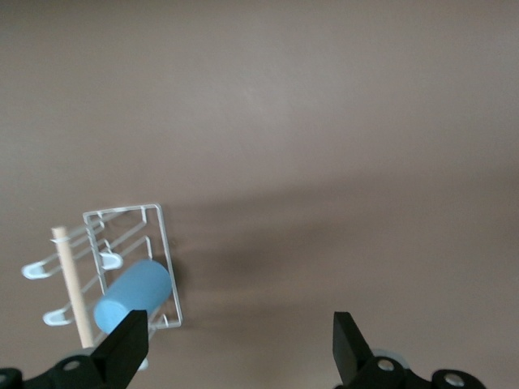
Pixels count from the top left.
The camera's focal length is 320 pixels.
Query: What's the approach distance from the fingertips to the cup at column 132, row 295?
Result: ~26.2 centimeters
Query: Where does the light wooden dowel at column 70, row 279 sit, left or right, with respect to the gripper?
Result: left
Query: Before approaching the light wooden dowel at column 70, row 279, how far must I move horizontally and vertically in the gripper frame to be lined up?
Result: 22.7 centimeters left, then 5.9 centimeters down
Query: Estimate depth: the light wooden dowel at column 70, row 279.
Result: ~38.7 centimeters
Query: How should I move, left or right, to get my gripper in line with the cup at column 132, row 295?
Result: left
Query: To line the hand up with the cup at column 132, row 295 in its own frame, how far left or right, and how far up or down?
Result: 17.0 centimeters left, then 9.6 centimeters down
